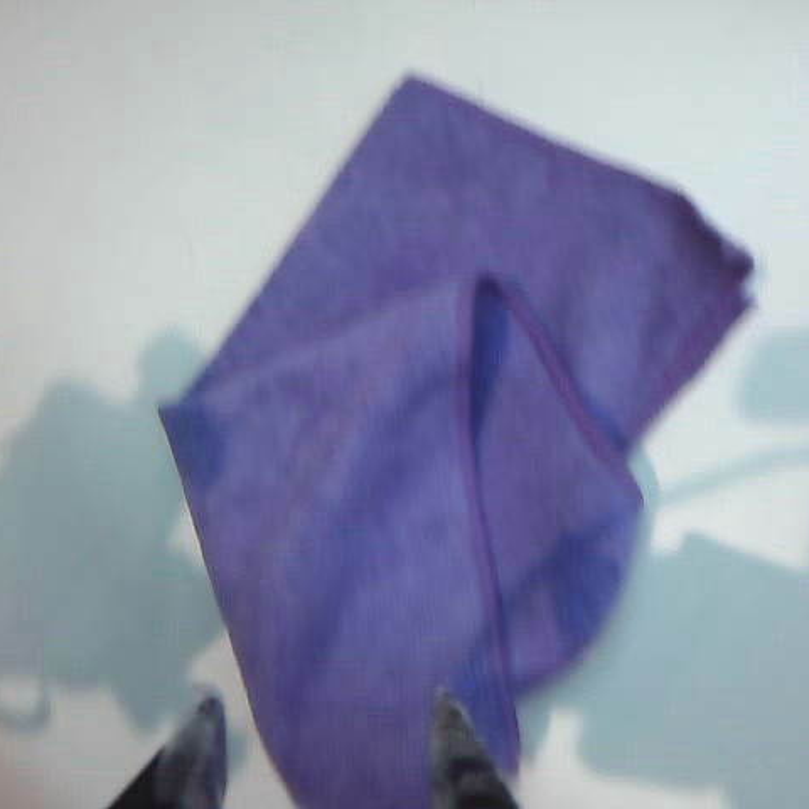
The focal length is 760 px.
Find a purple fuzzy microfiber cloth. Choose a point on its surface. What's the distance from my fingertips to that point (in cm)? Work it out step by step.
Where the fingertips would meet: at (332, 700), depth: about 9.6 cm
Purple fuzzy microfiber cloth: at (403, 439), depth: about 23.6 cm
Forward = object depth - fingertip depth = 23.6 - 9.6 = 14.0 cm
Right of the fingertips: about 0.9 cm
Down from the fingertips: about -2.6 cm
Straight-line distance = sqrt(forward^2 + right^2 + down^2) = sqrt(14.0^2 + 0.9^2 + (-2.6)^2) = 14.3 cm
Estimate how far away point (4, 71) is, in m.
0.40
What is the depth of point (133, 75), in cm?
35.8
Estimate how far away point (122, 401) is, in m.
0.32
